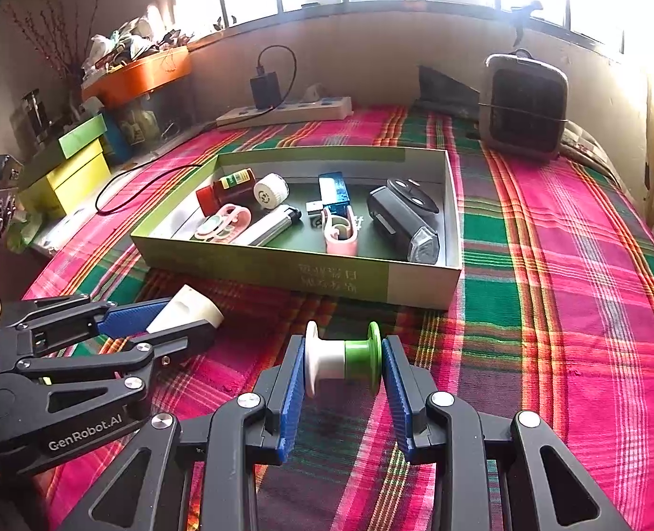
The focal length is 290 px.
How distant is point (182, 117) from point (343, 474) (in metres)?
0.744

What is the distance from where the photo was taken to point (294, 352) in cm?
10.2

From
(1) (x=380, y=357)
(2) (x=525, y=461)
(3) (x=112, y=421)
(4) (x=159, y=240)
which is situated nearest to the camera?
(2) (x=525, y=461)

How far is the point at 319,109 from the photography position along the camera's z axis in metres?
0.435

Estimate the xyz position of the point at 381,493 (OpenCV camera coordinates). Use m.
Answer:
(0.022, 0.097, 0.096)

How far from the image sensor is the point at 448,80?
389 mm

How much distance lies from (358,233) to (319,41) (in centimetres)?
46.5

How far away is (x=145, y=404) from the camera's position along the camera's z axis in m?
0.080

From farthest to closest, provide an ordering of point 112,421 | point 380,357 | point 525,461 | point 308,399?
point 308,399
point 380,357
point 112,421
point 525,461

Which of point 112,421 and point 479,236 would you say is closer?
point 112,421

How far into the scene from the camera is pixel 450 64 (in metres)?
0.392

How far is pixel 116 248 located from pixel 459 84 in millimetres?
542

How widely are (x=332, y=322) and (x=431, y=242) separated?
7.5cm

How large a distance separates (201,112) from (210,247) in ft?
2.047

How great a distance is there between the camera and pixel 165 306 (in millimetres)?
160

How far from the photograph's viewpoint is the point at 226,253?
0.174 meters

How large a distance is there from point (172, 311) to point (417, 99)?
52.4 cm

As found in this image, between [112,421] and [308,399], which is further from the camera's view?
[308,399]

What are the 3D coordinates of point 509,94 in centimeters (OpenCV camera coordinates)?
(21.2, -20.5, 25.2)

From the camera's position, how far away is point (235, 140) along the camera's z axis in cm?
43.8

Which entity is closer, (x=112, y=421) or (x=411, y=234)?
(x=112, y=421)

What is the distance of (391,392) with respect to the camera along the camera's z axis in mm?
92

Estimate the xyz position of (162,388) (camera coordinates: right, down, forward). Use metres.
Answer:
(-0.099, 0.072, 0.143)
